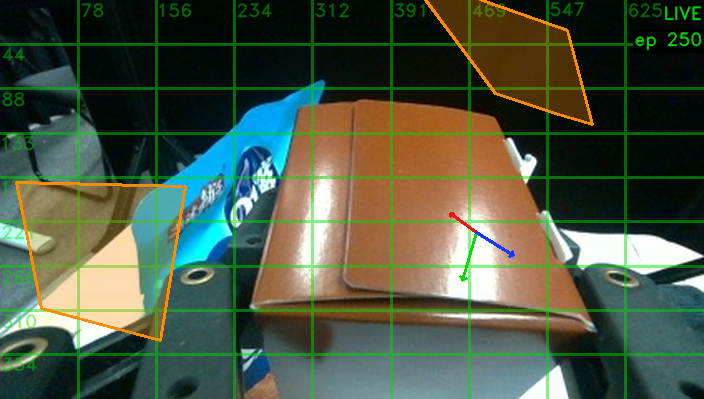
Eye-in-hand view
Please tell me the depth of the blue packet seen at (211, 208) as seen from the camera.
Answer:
16.2 cm
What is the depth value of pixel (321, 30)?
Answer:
103.3 cm
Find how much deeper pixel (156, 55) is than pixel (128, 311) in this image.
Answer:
81.7 cm
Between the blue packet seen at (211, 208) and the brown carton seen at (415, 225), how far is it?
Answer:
11.5 cm
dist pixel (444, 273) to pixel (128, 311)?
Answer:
41.7 cm
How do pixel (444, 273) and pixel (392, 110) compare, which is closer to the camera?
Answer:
pixel (444, 273)
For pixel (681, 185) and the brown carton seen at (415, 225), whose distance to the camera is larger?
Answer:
pixel (681, 185)
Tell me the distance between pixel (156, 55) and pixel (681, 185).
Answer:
172.0 cm
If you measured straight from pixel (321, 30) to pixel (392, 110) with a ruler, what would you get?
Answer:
103.4 cm
